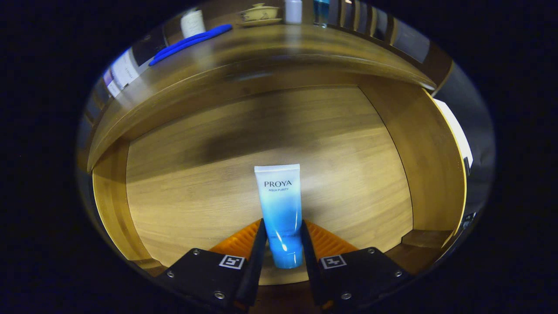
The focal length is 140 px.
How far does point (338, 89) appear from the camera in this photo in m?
0.204

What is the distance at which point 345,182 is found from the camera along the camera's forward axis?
158mm

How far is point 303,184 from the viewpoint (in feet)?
0.517

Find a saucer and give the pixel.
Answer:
(260, 22)

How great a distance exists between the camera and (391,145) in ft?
0.566

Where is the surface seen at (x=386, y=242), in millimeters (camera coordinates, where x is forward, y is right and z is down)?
(128, 145, 129)

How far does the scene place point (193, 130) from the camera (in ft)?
0.588

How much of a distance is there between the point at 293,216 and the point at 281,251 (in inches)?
1.74

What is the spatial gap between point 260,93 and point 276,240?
226 millimetres

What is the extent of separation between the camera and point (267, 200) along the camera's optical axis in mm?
120

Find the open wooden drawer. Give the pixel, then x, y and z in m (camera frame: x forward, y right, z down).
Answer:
(183, 183), at (0.155, -0.132, 0.031)

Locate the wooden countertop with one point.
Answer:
[279,41]

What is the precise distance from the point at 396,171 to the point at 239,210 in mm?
223

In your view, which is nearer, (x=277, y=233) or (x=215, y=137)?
(x=277, y=233)

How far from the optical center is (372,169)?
0.532 ft

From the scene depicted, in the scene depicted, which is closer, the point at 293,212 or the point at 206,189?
the point at 293,212

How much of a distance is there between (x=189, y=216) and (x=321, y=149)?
196 mm

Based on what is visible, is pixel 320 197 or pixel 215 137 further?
pixel 215 137

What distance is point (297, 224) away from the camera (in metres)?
0.122

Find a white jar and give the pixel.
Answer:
(192, 22)

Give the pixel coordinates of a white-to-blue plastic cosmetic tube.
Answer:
[281,209]

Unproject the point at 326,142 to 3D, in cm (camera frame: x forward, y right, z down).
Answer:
(17.4, 5.6, -2.9)
